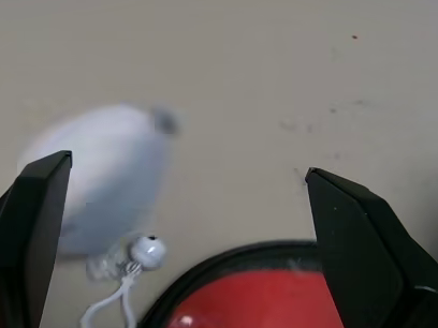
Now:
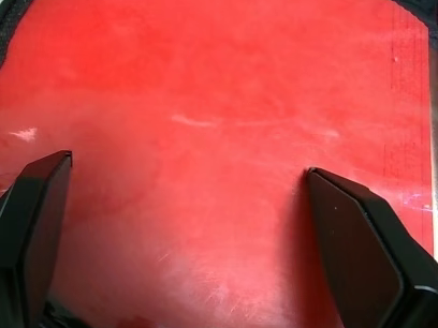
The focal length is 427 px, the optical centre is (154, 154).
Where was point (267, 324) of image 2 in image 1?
out of view
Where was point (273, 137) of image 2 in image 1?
out of view
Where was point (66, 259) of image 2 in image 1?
out of view
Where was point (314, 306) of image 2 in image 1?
out of view
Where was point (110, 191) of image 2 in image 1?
out of view
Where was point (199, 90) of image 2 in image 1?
out of view
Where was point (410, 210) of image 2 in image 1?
out of view
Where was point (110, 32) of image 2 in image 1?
out of view
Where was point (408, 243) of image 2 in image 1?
on the gripper
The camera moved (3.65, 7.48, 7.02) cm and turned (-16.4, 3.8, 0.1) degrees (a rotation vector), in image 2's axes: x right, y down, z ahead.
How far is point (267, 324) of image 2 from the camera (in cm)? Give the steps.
Same point in image 1: out of view, so can't triangulate
Estimated depth: about 11.4 cm
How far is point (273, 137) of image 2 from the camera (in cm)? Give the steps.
Same point in image 1: out of view, so can't triangulate
Estimated depth: about 13.5 cm
